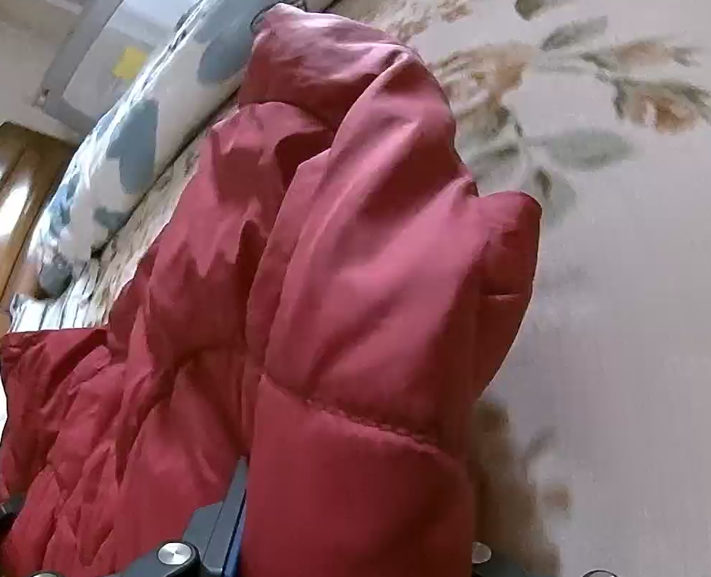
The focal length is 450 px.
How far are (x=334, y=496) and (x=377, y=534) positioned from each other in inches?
0.40

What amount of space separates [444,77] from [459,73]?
15 millimetres

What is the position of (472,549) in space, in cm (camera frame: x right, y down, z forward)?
(2.6, 5.3, 7.8)

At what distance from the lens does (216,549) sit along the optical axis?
73 mm

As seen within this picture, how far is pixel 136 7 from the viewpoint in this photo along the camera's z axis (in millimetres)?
1153

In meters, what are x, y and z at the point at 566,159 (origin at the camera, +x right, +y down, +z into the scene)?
(0.120, -0.076, 0.226)

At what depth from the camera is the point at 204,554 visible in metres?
0.072

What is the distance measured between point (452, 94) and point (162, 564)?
1.125ft

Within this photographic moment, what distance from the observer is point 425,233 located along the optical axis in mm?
92

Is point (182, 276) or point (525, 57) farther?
point (525, 57)

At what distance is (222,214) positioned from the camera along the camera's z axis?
159mm

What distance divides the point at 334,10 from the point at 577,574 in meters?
0.721

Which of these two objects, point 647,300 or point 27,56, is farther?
point 27,56

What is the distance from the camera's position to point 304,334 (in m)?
0.083

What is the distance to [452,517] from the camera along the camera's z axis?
7.4 cm

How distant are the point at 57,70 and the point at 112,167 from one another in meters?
0.926

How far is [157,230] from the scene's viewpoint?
2.344ft

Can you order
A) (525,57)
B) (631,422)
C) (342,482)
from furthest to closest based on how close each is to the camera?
(525,57)
(631,422)
(342,482)

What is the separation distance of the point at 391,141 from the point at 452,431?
0.068m

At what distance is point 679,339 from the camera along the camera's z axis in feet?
0.484

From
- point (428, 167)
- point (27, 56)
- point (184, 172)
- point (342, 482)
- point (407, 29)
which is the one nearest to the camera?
point (342, 482)

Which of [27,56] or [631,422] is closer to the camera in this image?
[631,422]

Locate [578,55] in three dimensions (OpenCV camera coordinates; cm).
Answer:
(15.3, -16.3, 24.7)
